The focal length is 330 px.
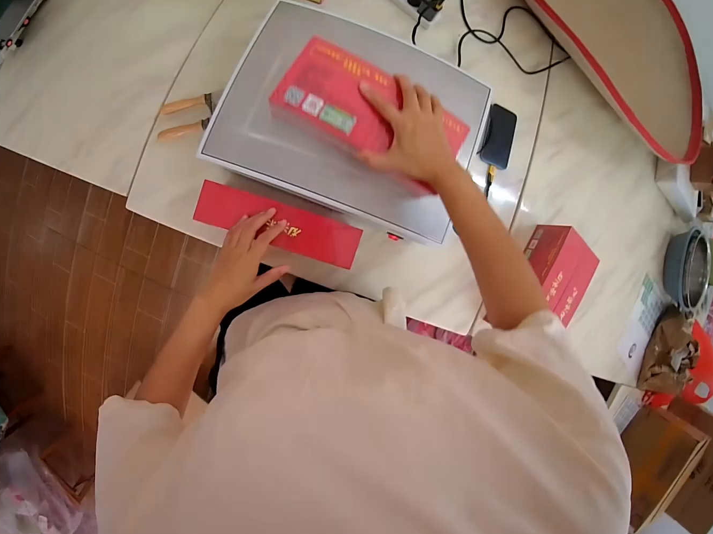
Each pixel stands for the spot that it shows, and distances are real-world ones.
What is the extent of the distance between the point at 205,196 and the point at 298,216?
148 mm

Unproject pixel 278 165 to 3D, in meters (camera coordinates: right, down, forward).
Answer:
(-0.115, -0.150, 0.458)

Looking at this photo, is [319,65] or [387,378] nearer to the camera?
[387,378]

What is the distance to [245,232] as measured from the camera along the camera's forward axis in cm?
43.6

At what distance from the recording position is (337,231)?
0.502 meters

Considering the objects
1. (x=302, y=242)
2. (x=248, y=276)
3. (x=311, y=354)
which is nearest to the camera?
(x=311, y=354)

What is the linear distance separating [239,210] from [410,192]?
10.27 inches

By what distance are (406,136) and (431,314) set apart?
1.338ft

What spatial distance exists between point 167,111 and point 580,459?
0.758 meters

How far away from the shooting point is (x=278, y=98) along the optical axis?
379 mm

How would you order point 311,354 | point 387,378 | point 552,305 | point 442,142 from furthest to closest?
point 552,305 → point 442,142 → point 311,354 → point 387,378

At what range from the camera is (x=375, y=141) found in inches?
16.03

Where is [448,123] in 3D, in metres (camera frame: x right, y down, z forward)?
(0.132, -0.203, 0.424)

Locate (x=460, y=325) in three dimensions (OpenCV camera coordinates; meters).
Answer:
(0.235, 0.133, 0.710)

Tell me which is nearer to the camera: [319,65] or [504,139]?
[319,65]

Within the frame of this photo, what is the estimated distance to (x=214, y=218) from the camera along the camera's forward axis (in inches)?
18.12

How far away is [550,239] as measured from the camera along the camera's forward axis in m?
0.615

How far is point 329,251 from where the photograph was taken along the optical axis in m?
0.502

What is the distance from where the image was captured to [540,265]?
2.008 feet

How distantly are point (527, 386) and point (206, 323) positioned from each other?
14.74 inches

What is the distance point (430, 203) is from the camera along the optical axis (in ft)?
1.636

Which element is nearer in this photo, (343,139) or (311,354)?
(311,354)

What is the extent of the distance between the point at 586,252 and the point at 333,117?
588 mm
